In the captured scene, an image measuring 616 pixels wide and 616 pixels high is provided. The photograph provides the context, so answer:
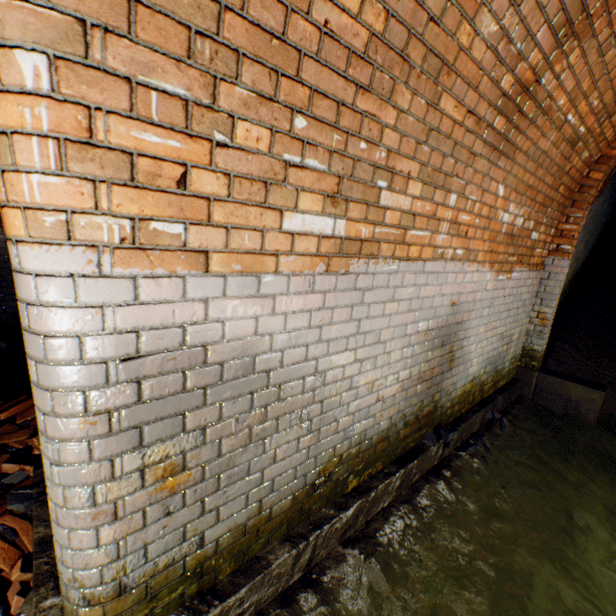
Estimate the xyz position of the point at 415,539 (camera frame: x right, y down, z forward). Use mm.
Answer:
(779, 1679, 2234)

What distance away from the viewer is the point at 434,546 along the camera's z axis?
225 centimetres

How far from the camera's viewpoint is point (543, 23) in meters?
1.81

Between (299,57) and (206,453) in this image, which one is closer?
(299,57)

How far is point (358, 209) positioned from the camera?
62.3 inches

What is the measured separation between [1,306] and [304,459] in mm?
5171

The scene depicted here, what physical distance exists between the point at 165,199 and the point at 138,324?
0.43 m

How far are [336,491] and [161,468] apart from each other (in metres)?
1.32

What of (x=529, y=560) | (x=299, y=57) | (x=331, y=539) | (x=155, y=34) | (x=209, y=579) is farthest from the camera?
(x=529, y=560)

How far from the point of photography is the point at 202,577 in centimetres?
149

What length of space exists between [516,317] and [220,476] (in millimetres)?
4013

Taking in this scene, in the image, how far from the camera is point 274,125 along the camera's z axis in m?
1.16

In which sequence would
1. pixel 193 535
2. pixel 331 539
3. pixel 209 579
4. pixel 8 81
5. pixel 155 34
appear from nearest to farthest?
pixel 8 81 < pixel 155 34 < pixel 193 535 < pixel 209 579 < pixel 331 539

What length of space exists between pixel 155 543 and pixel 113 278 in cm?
112

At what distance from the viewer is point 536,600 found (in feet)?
6.93

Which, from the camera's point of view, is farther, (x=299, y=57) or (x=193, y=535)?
(x=193, y=535)

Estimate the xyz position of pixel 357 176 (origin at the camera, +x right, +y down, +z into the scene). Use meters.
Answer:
(0.24, -0.65, 1.51)

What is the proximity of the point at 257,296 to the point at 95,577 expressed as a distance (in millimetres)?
1231

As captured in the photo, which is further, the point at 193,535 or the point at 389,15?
the point at 193,535

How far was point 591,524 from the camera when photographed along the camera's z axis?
2705mm

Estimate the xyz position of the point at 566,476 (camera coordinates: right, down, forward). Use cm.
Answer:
(278, 181, 331)

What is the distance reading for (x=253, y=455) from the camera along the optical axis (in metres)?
1.53

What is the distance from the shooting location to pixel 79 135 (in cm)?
83
